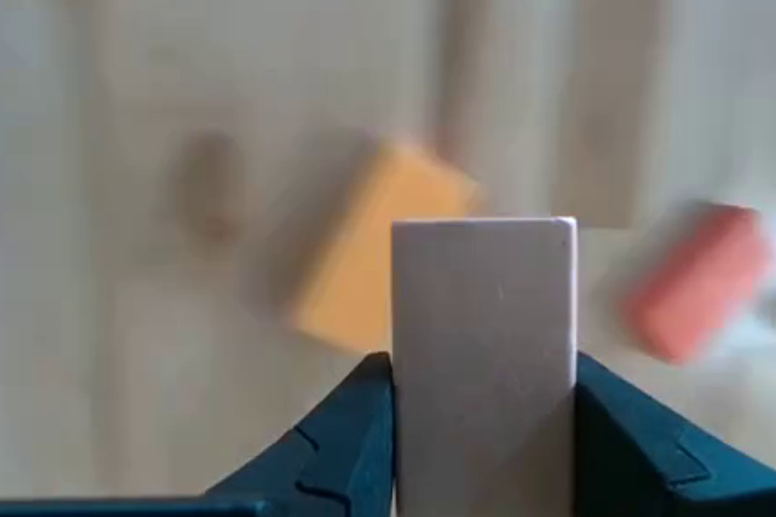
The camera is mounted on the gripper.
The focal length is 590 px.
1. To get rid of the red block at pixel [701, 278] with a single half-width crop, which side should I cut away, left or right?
Right.
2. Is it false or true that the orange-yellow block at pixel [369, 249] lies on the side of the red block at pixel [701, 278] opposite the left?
False.
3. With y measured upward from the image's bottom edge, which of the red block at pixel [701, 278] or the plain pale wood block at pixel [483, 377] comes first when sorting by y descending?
The red block.
